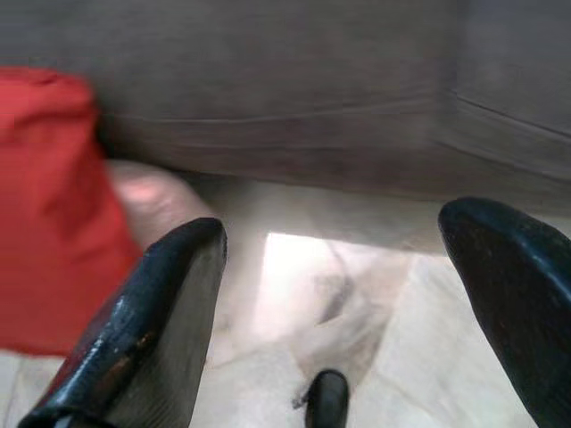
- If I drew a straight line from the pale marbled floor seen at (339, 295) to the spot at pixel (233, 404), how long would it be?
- About 27.0 cm apart.
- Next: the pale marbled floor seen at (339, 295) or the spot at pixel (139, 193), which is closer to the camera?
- That's the spot at pixel (139, 193).
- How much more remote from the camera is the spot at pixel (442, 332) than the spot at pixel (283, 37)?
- 35.4 cm behind.
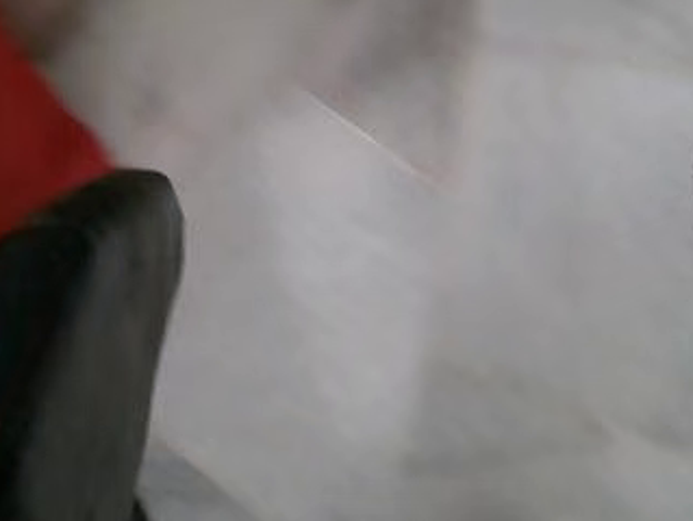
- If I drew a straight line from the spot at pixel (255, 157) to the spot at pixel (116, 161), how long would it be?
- About 12.9 cm apart.
